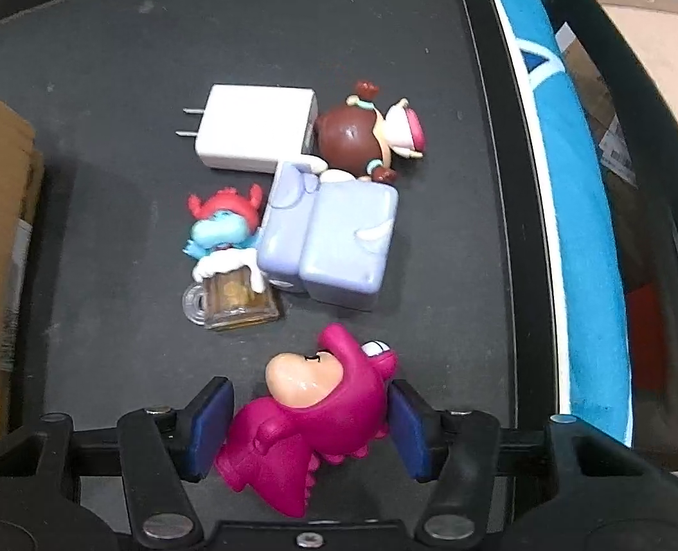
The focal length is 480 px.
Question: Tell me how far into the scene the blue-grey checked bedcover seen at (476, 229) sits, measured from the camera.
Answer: blue-grey checked bedcover not found

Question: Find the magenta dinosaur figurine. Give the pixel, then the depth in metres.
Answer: (310, 422), 0.124m

